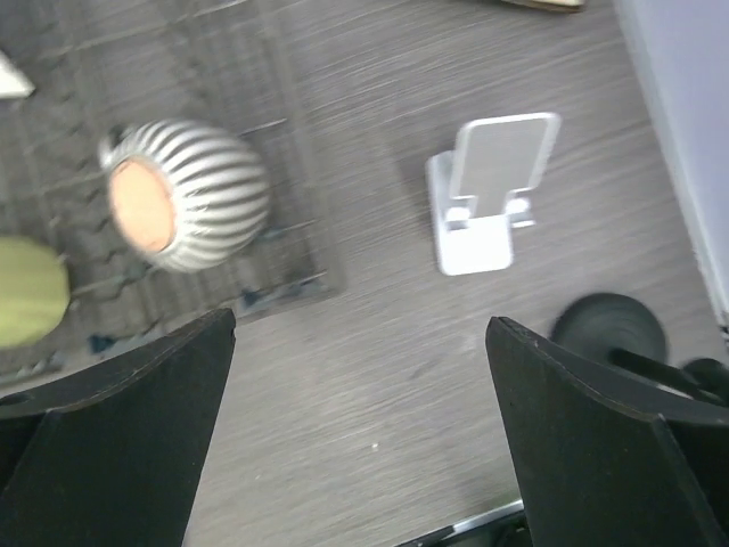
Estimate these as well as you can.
In this picture, how far from the camera is pixel 33,350? Approx. 15.5 inches
distance camera pixel 155,431 Approx. 3.8 inches
What's the depth to pixel 627,31? Approx. 16.5 inches
Which sits closer to the camera, pixel 24,435 or pixel 381,400, in this frame? Pixel 24,435
Work out how far pixel 412,520 is from the camera's viewpoint. Approx. 16.3 inches
Estimate depth: pixel 529,42. Approx. 16.2 inches
Could you work out the distance between pixel 24,435 and pixel 381,400? Approx. 14.5 inches
